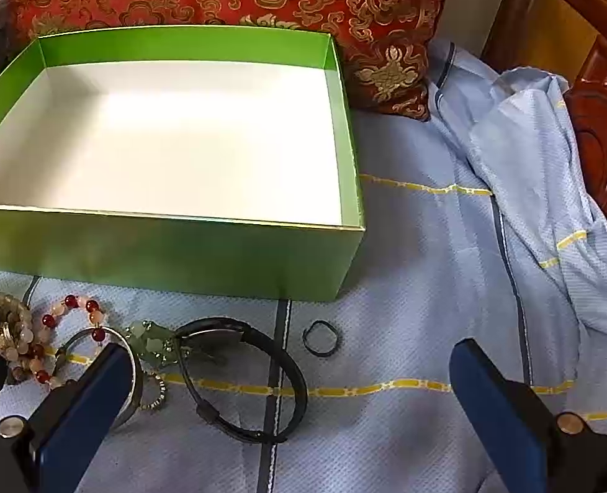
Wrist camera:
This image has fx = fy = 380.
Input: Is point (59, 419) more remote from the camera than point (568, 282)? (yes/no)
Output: no
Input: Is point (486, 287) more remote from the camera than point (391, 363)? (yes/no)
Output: yes
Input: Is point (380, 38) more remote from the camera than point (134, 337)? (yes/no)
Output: yes
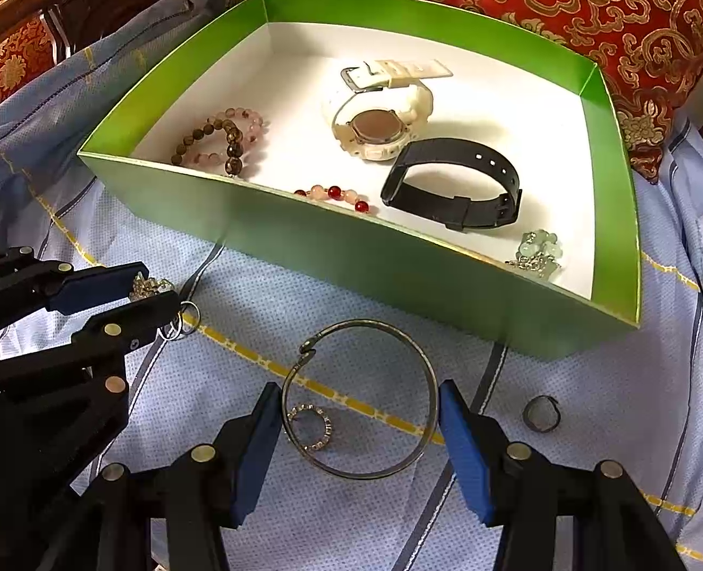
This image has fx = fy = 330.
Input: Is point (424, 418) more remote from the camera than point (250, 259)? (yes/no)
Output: no
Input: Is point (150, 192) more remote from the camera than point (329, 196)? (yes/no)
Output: no
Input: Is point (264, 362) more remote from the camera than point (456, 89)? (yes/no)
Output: no
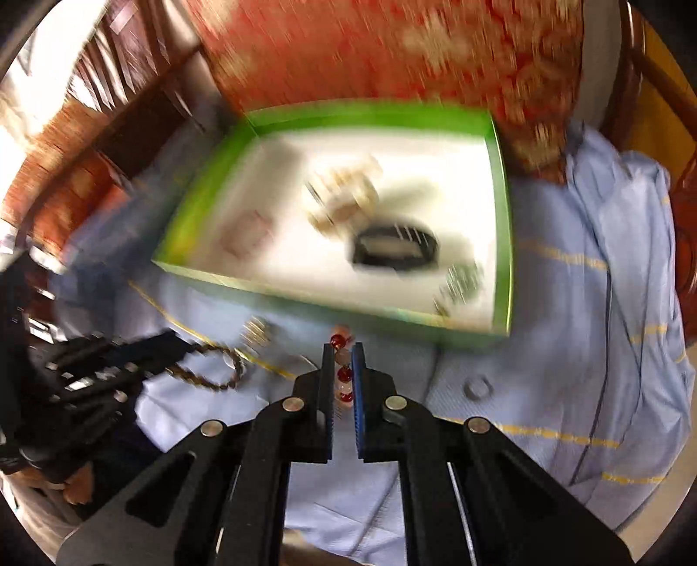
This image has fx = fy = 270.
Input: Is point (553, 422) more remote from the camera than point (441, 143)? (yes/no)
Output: no
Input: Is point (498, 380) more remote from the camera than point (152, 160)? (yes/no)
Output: no
